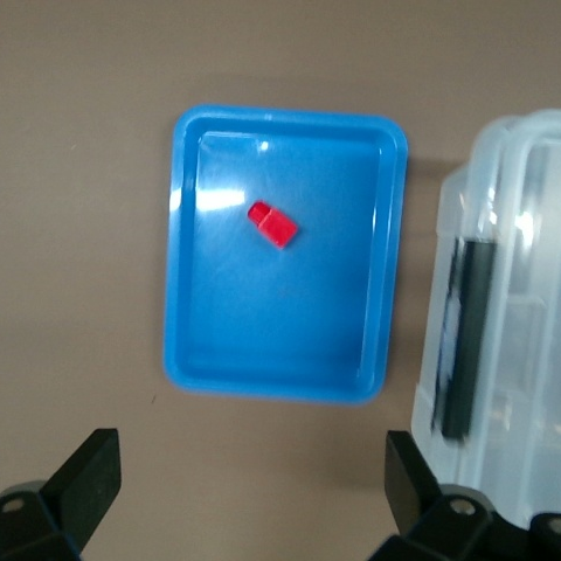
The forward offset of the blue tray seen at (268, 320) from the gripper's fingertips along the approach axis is 15.6 inches.
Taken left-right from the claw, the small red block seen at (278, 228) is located 0.3 inches to the right.
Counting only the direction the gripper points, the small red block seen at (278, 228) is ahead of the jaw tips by 14.5 inches.
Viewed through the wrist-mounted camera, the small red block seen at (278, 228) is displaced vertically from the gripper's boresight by 3.8 inches up.
